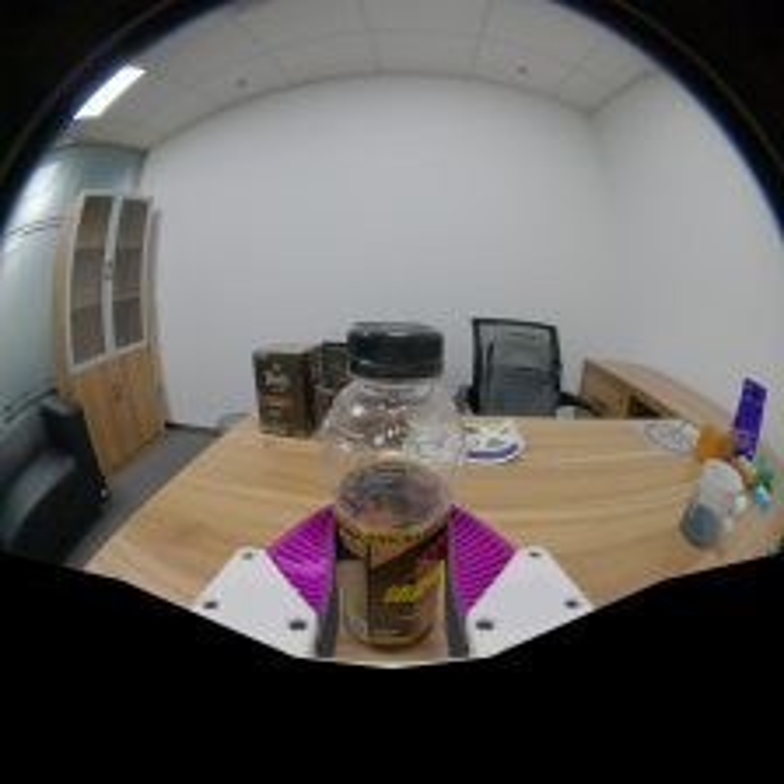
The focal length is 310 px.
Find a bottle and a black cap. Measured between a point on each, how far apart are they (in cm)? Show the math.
Bottle: at (393, 442), depth ≈ 10.3 cm
Black cap: at (376, 348), depth ≈ 10.2 cm
Difference across the image ≈ 3.2 cm
Depth difference = 10.3 - 10.2 = 0.1 cm
Total distance = sqrt(difference across the image^2 + depth difference^2) = sqrt(3.2^2 + 0.1^2) = 3.2 cm
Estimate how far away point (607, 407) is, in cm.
107.5
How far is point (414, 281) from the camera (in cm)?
158.4
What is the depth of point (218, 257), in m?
1.615
